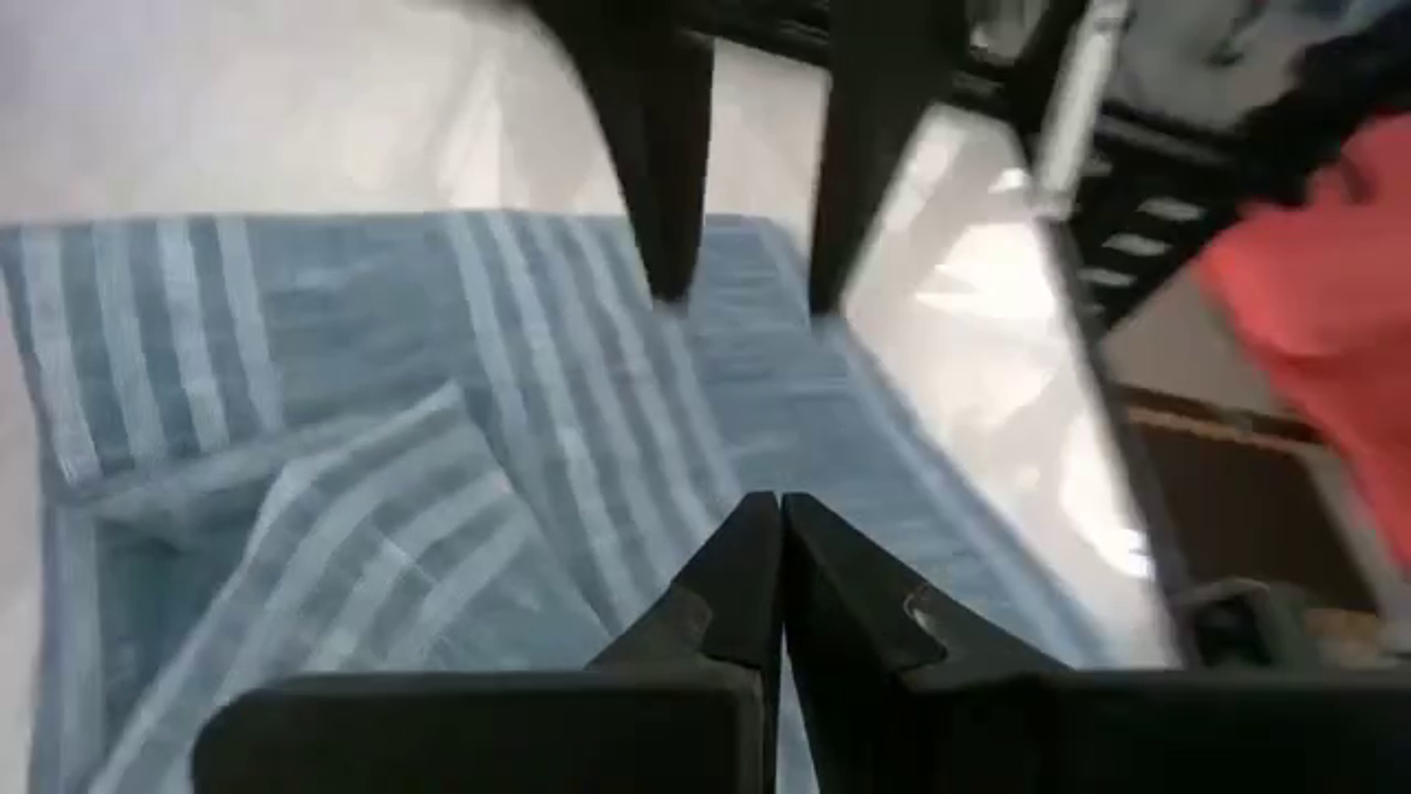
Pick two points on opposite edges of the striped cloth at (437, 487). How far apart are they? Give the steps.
Physical size ≈ 34.0 cm
Edges: (47, 512), (940, 455)
Apparent size = √((940 − 47)² + (512 − 455)²) = 895 px
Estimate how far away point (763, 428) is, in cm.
32.3
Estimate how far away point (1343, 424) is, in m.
1.848
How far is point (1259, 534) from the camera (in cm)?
145.1
